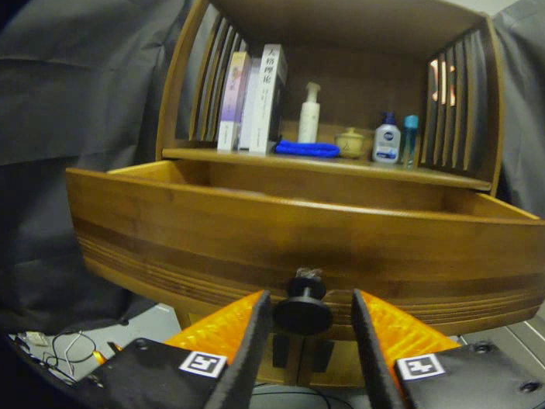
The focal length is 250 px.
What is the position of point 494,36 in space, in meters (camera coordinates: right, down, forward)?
(0.356, -0.334, 0.200)

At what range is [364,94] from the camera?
0.593 m

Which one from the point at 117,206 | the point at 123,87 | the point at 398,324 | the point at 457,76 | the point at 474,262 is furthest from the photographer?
the point at 123,87

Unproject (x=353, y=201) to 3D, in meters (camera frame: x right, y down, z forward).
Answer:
(0.149, -0.006, 0.456)

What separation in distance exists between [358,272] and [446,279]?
0.072 metres

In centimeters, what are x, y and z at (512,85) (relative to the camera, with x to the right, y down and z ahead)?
(108.7, -64.8, 64.8)

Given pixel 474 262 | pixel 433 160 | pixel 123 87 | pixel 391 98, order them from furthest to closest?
1. pixel 123 87
2. pixel 391 98
3. pixel 433 160
4. pixel 474 262

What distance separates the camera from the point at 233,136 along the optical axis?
0.497 metres

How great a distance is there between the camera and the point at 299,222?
15.8 cm

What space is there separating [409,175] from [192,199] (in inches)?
10.93

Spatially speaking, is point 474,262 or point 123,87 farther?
point 123,87

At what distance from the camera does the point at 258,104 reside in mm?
472

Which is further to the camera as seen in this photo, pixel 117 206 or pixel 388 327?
pixel 117 206

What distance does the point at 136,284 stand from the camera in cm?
22.3

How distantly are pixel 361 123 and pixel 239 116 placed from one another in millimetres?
329

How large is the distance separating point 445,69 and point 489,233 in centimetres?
54.2

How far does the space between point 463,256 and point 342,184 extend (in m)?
0.320

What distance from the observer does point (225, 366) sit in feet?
0.234

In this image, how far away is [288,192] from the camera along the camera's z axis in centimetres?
47.7

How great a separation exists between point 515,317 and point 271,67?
61.0 centimetres

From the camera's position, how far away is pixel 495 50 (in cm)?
20.9

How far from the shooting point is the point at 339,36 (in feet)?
1.625

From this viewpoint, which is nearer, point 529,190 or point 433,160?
point 433,160
